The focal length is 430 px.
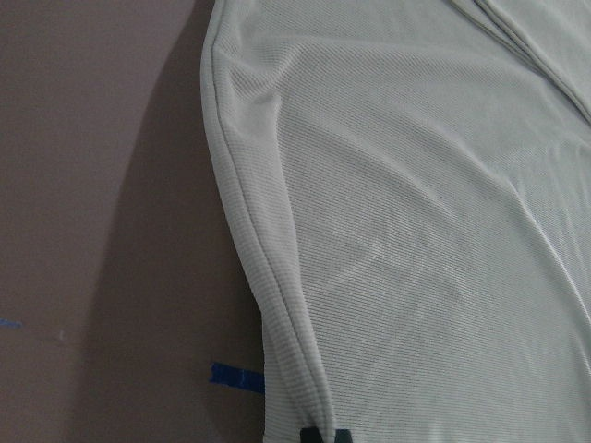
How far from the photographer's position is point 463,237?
1.085 ft

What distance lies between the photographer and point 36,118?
19.3cm

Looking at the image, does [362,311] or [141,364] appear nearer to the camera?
[141,364]

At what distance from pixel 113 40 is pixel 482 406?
348mm

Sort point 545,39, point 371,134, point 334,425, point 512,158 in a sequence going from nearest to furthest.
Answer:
1. point 334,425
2. point 371,134
3. point 512,158
4. point 545,39

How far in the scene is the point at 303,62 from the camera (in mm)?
266

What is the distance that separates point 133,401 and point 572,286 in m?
0.391

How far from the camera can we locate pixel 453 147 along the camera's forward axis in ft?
1.090

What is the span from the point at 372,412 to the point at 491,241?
6.69 inches

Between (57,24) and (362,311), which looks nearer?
(57,24)

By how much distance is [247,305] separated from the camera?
236 mm

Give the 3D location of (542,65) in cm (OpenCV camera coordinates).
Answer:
(23.4, -15.0, 40.5)

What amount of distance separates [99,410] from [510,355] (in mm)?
307

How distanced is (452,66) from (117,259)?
28.4 cm

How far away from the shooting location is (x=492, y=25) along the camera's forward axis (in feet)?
1.220

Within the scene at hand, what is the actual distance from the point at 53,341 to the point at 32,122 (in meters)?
0.098

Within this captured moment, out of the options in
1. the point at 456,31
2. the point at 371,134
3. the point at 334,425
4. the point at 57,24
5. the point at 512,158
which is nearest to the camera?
the point at 334,425

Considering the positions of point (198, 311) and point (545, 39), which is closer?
point (198, 311)

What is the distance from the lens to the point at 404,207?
301mm

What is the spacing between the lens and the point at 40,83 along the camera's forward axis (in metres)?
0.195

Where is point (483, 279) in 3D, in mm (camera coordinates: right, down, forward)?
(148, 44, 340)

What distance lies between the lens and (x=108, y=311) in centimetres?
20.1

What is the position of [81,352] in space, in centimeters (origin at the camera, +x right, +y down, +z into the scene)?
(-9.7, 5.8, 19.3)
